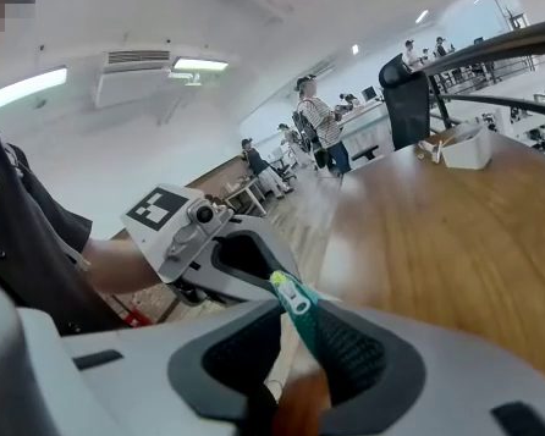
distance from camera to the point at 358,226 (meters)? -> 0.445 m
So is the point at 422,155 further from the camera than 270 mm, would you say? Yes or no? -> Yes
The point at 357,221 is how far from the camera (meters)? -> 0.465 m
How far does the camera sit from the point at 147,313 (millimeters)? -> 2376 mm
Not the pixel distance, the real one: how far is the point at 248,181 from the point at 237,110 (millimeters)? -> 1877 mm
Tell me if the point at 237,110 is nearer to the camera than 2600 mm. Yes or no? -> No
